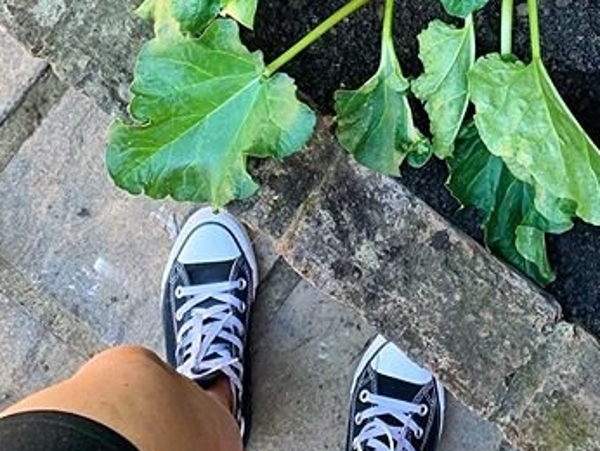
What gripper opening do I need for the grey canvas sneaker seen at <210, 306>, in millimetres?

Somewhere near 106 mm.

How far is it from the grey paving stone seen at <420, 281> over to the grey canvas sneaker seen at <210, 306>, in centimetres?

My estimate is 33.3 cm.

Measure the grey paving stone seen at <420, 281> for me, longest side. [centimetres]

Roughly 27.6 cm at its longest.

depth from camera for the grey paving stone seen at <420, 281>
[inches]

Depth: 66.5 in.

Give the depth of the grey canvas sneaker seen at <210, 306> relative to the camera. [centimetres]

Estimated at 190.1 cm.

